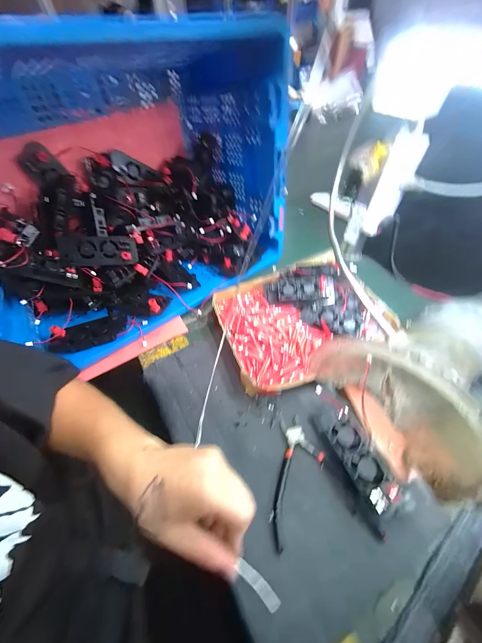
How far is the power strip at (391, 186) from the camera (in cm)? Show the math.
Opposite edges: (421, 121), (368, 236)
True span ≈ 25.3 cm
Span in the image = √((421 − 368)² + (236 − 121)²) = 127 px
Focal length ≈ 230 px
Distance from the camera = focal length × true span / span in the image = 230 × 25.3 / 127 = 45.8 cm
